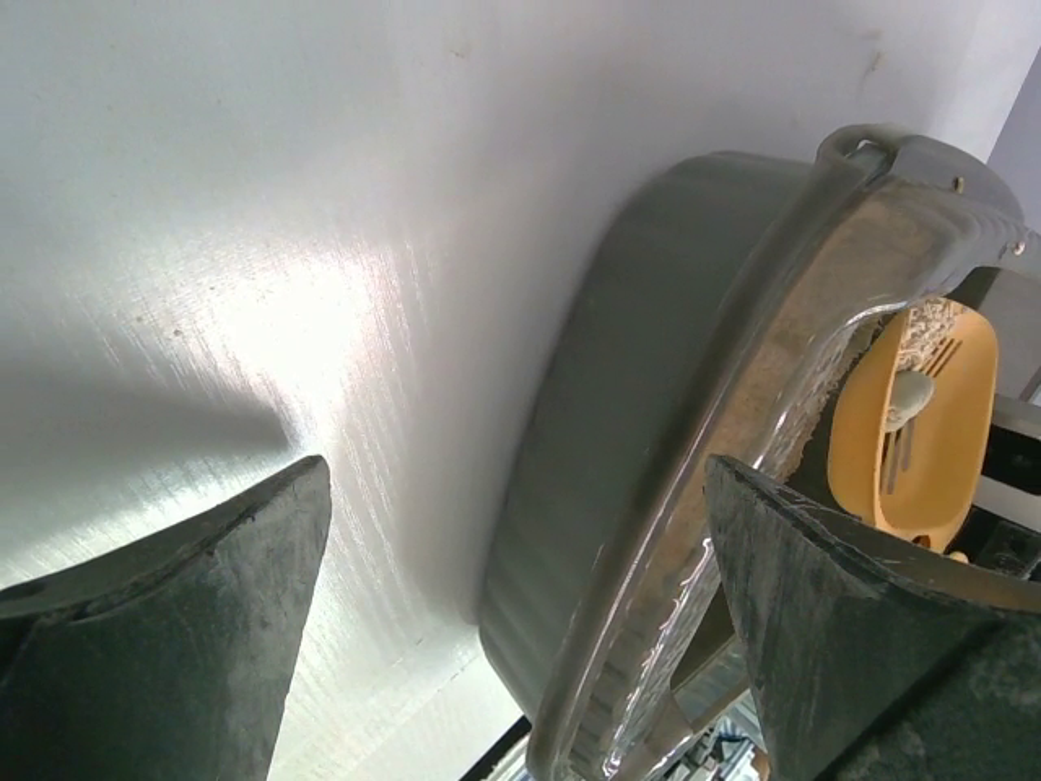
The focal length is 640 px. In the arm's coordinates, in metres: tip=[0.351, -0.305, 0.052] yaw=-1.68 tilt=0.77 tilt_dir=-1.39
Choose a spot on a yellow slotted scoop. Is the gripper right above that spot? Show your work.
Yellow slotted scoop: at (908, 480)
Spot straight below the gripper: (420, 397)
Offset right in the picture ≈ 0.210 m
Offset up in the picture ≈ -0.120 m
Picture right, in the arm's axes = (cos(yaw), sin(yaw)) = (cos(-1.68), sin(-1.68)) = (-0.109, -0.994)
Picture up, in the arm's axes = (-sin(yaw), cos(yaw)) = (0.994, -0.109)
Move = offset right × picture right + offset up × picture up = 0.210 × (-0.109, -0.994) + (-0.120) × (0.994, -0.109) = (-0.142, -0.196) m
Target = tip + move = (0.351, -0.305) + (-0.142, -0.196) = (0.209, -0.501) m
Length of the move = √((-0.142)² + (-0.196)²) = 0.242 m
Lined up (within 0.02 m)? 0.242 ≥ 0.02, so no
